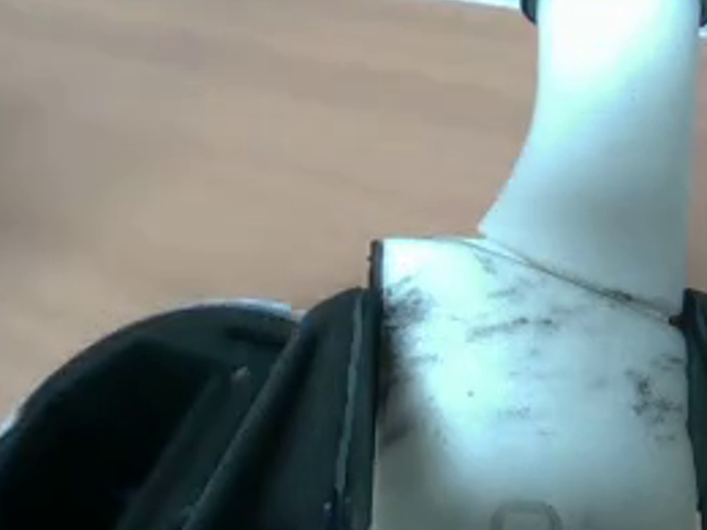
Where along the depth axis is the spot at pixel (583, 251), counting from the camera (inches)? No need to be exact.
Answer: 5 in
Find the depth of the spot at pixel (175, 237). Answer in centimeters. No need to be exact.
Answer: 69 cm
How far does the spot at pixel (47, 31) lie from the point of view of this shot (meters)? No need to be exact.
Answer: 0.94 m
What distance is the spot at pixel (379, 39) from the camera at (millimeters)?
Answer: 803 mm
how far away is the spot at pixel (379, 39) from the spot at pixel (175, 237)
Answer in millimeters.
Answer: 262 mm
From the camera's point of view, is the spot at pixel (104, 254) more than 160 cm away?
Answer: No
